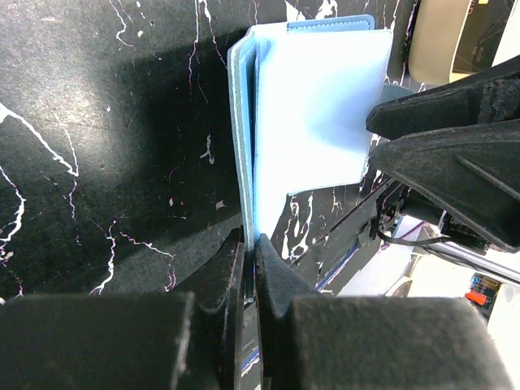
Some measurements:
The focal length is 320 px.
Input: You're trying to reach the black VIP credit card. Move left or right?
Output: Right
Input: quick check: the small blue bi-fold card holder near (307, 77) left or right of the tool tip
Output: Right
Input: Along the approach vector, what's the offset from the TCP to the small blue bi-fold card holder?
Output: 7.0 centimeters
Input: Report the distance the black VIP credit card lies ahead of the fingertips along the gripper's heading.
Output: 29.0 centimeters
